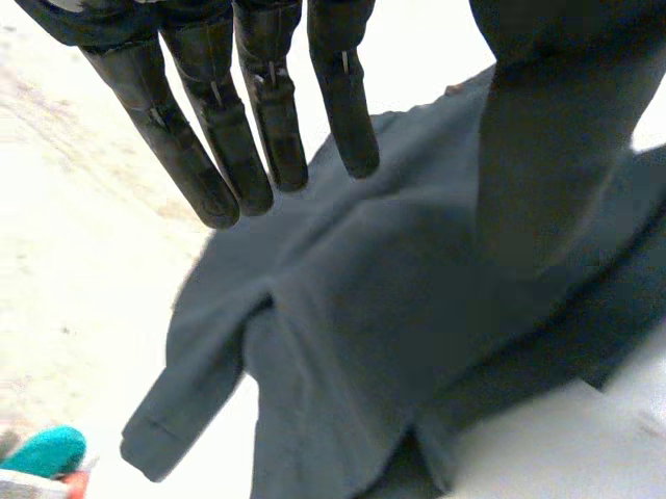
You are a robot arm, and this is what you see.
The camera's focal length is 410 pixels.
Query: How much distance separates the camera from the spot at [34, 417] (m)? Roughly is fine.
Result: 0.59
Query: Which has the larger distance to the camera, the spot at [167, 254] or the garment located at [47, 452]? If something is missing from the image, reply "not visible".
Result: spot at [167, 254]
